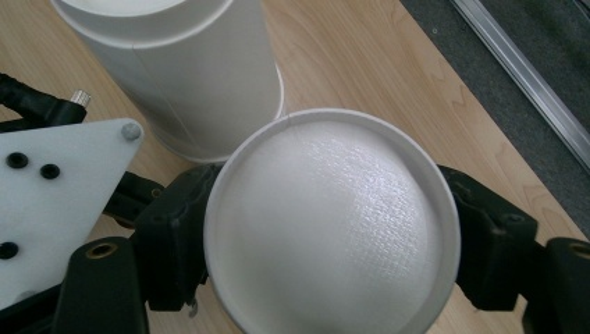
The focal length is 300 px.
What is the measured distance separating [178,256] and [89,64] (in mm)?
370

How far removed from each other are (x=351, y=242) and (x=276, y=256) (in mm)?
20

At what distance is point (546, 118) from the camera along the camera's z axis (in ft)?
3.596

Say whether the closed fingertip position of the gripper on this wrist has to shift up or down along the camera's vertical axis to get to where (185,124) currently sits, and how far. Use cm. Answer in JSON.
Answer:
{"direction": "up", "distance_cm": 2.6}

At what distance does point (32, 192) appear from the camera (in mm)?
78

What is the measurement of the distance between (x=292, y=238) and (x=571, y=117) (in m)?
1.436

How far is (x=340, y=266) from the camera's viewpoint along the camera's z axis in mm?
77

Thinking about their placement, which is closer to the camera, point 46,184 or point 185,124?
point 46,184

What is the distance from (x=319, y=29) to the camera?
36.1cm

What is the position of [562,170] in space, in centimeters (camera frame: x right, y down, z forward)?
(95.0, 1.4, 106.2)

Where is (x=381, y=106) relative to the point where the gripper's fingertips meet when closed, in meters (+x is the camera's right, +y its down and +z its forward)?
(0.091, -0.075, 0.232)

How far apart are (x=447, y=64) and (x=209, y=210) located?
37.1 centimetres

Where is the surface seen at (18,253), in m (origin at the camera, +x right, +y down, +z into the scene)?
(-0.070, 0.022, 0.077)

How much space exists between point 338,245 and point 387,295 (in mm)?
17

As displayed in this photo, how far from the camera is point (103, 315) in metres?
0.049

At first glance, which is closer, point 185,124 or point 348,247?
point 348,247

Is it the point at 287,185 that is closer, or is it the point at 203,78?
the point at 287,185

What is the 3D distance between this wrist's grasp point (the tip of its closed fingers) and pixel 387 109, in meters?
0.262

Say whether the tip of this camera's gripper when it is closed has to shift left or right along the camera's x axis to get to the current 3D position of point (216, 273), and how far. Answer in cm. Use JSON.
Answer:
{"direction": "left", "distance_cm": 2.8}

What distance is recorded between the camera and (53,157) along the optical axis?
81 mm

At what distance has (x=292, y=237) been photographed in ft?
0.258

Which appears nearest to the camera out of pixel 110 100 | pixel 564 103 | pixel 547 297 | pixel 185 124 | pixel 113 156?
pixel 547 297

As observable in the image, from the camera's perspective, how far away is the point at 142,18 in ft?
0.272

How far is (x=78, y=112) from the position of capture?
0.320 feet

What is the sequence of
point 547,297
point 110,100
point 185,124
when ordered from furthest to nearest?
1. point 110,100
2. point 185,124
3. point 547,297

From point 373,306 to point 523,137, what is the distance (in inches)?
51.34

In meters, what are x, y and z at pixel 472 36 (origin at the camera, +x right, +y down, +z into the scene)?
(0.685, -0.500, 1.156)
